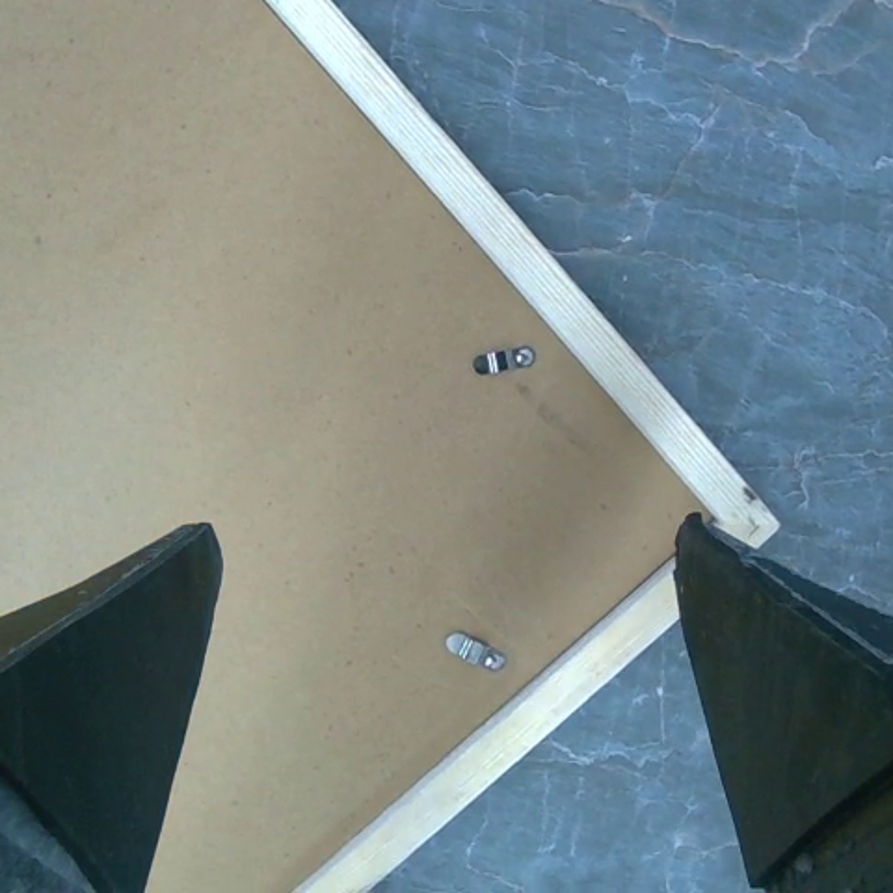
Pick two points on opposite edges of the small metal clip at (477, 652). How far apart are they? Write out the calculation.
True size ≈ 2.3 cm
Endpoints: (447, 638), (502, 665)
Size in pixels = √((502 - 447)² + (665 - 638)²) = 61 px
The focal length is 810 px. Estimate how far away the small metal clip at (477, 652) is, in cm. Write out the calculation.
Distance from the camera = focal length · true size / size in pixels = 810 · 2.3 / 61 = 30.5 cm
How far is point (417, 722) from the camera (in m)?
0.293
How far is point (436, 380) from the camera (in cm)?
28.9
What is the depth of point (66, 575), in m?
0.287
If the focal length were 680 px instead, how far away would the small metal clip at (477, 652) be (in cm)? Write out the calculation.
Distance from the camera = focal length · true size / size in pixels = 680 · 2.3 / 61 = 25.6 cm
